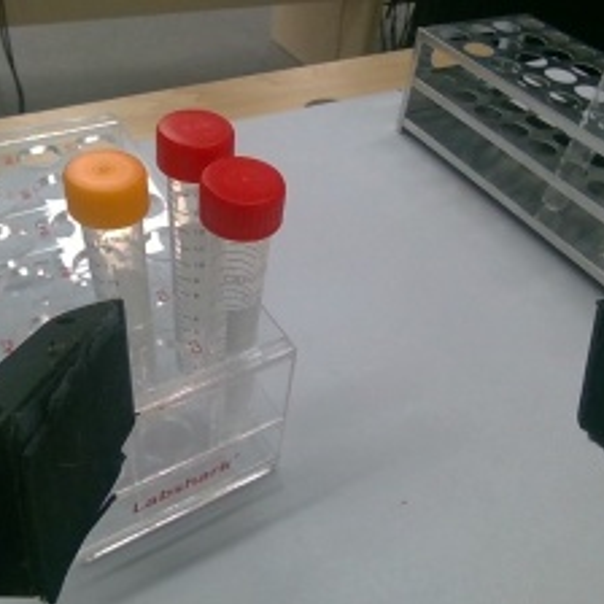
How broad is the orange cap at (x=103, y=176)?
0.8 in
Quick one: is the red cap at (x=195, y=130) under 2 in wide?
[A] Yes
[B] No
[A] Yes
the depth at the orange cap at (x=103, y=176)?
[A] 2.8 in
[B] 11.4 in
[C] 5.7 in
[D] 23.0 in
[C] 5.7 in
